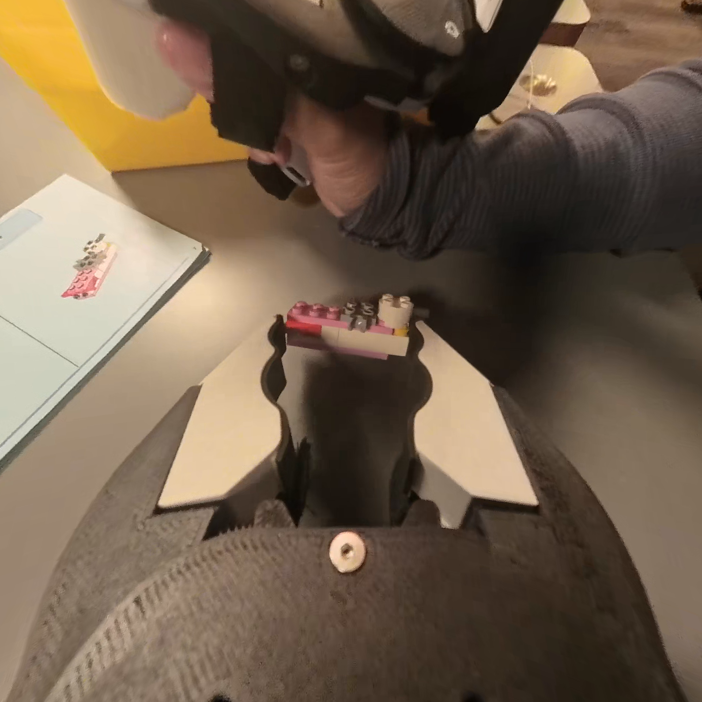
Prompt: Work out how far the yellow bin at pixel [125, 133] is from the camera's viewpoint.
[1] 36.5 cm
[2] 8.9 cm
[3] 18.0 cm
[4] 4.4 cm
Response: 3

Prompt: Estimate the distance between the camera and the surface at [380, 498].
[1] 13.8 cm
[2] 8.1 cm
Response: 1

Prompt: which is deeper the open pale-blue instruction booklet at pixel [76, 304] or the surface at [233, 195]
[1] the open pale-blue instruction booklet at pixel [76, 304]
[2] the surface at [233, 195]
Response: 2

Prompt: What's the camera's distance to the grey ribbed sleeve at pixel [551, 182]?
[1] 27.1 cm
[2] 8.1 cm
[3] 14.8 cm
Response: 3

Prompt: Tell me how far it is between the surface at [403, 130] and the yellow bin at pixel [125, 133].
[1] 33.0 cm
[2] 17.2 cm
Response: 2

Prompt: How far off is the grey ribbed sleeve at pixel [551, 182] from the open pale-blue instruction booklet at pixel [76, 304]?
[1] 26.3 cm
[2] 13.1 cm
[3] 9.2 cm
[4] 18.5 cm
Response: 1

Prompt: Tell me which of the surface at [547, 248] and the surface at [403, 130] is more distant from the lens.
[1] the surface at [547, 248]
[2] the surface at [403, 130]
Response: 1

